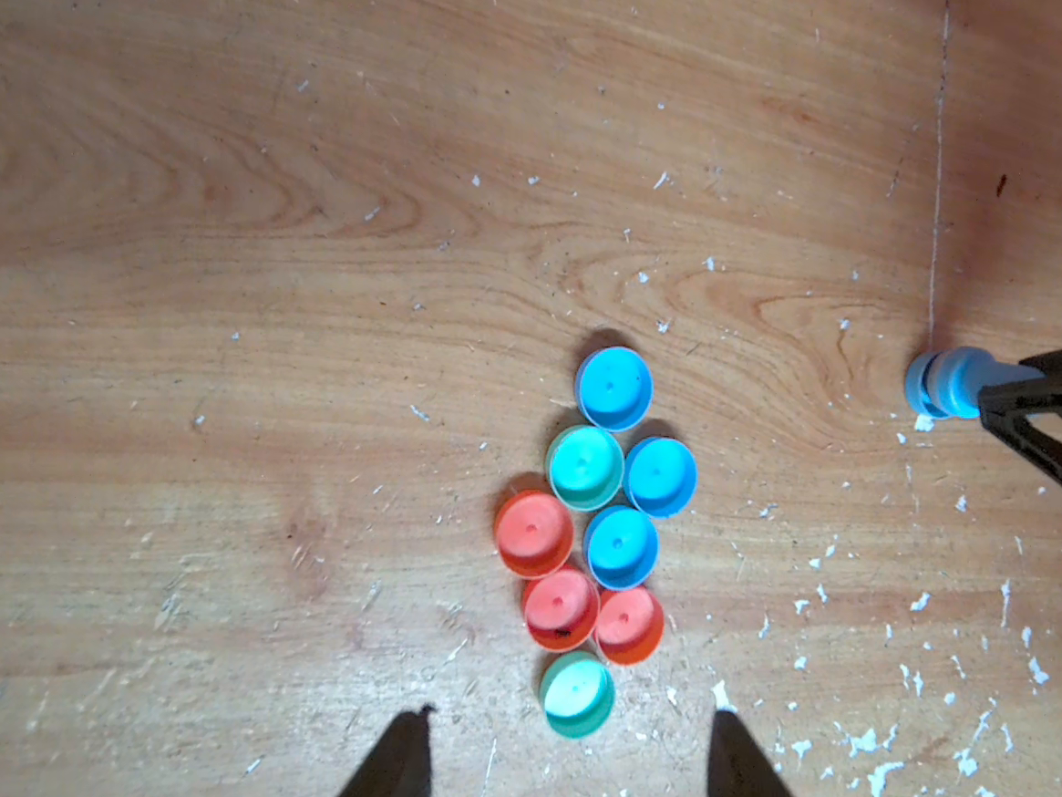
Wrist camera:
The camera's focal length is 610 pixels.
- the blue cap near (658, 463) grasp width (millimetres): 27
- the red cap near (561, 604) - width (millimetres): 26
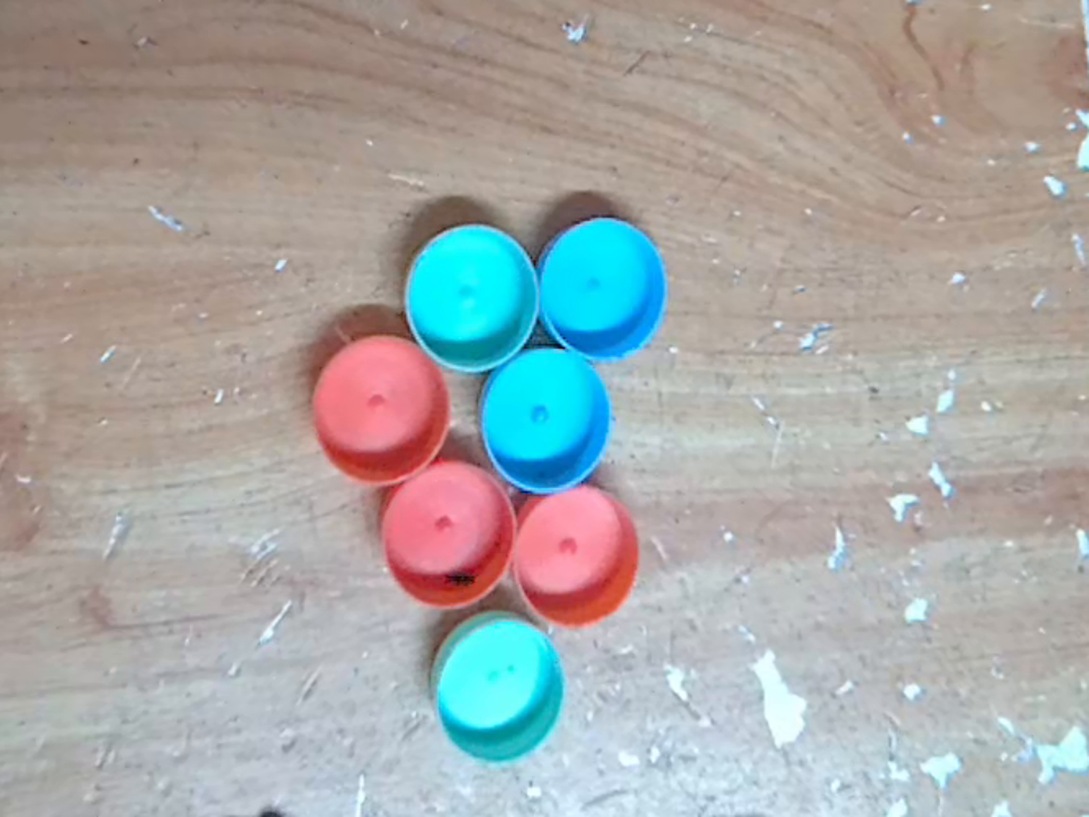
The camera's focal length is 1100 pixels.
- the teal cap near (495, 663) grasp width (millimetres): 26
